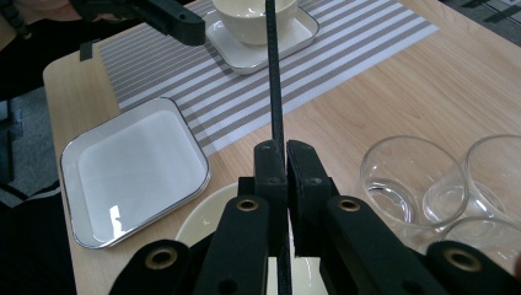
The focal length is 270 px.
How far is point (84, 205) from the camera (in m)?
0.298
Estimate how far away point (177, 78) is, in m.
0.390
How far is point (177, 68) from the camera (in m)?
0.400
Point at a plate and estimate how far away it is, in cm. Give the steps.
Position in the image: (137, 171)
Edge pixels: (68, 206), (192, 135)
Span in the image = sqrt((192 - 68)**2 + (206 - 135)**2) = 143 px
True span ~ 15.3 cm
Depth = focal length * true span / span in the image = 270 * 15.3 / 143 = 28.9 cm
